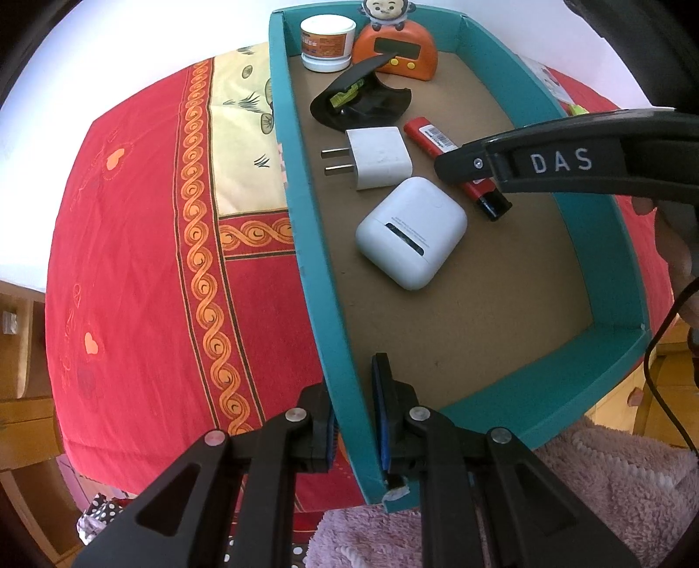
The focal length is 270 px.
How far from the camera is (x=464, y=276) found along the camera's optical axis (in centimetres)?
14.2

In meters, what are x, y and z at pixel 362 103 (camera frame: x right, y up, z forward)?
(0.007, 0.134, 0.155)

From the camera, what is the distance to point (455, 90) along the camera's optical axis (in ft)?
0.556

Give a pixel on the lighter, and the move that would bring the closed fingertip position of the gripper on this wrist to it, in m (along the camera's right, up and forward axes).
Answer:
[455,168], offset (0.055, 0.102, -0.005)

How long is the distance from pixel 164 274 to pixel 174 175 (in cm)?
7.5

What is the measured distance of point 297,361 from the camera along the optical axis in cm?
13.4

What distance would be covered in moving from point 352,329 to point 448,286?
0.058 m

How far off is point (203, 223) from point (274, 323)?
3.08 inches

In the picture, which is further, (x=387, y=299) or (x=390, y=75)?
(x=390, y=75)

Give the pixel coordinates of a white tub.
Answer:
(328, 41)

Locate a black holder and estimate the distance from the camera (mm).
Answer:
(362,102), 155 mm

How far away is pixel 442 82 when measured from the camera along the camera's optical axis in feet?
0.559

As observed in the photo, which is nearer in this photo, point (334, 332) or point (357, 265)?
point (334, 332)

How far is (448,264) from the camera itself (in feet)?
0.470

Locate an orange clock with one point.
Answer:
(397, 48)

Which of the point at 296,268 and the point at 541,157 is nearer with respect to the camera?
the point at 541,157

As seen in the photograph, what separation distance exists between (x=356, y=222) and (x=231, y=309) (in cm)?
8.5

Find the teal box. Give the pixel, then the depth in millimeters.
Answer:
(323,315), 84 millimeters

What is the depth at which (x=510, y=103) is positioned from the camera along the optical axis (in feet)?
0.506

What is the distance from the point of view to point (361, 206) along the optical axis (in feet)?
0.479

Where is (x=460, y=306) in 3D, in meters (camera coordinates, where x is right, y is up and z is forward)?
(0.060, -0.007, 0.140)

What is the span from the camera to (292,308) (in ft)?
0.452

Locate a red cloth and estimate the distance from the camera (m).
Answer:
[144, 262], 0.137 m
